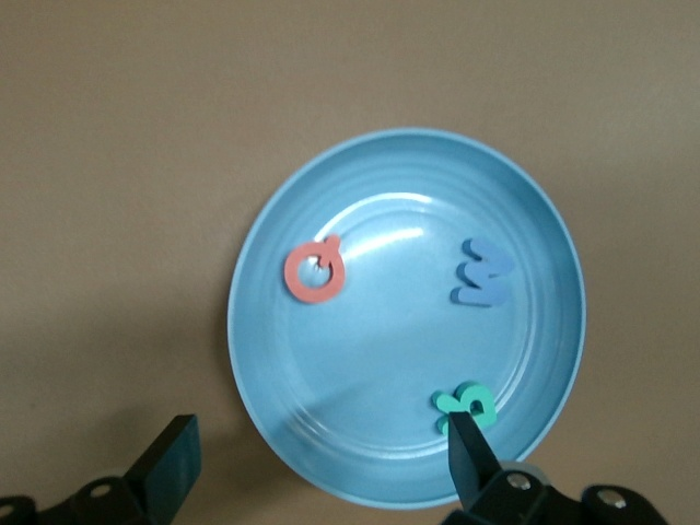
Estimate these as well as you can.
> From the hand camera, give the blue plate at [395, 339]'s vertical offset from the gripper centerline. Roughly is fine. Spell it out.
up by one centimetre
> Is the blue plate beyond where the jaws end up after a 4 centimetres advance along their pointing direction?
yes
> Which way, and how far, should the hand shift sideways to be centered on the blue plate? Roughly is fine. Spell it out.
right by four centimetres
